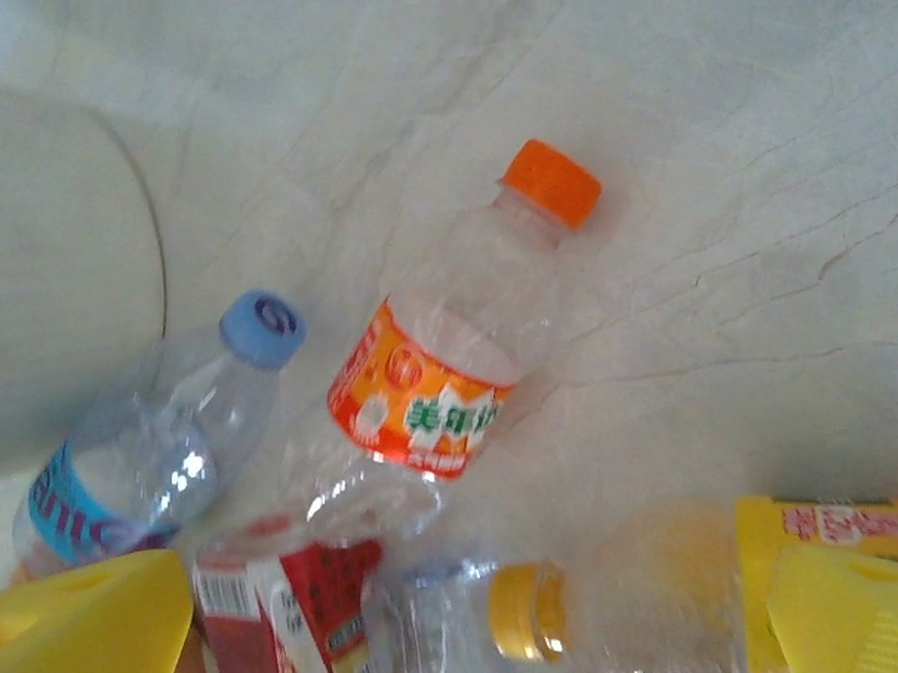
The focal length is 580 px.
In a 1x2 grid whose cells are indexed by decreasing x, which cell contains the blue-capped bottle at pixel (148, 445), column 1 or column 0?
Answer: column 1
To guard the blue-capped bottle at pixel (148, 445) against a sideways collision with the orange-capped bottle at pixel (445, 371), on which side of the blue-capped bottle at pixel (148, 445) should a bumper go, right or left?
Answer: right
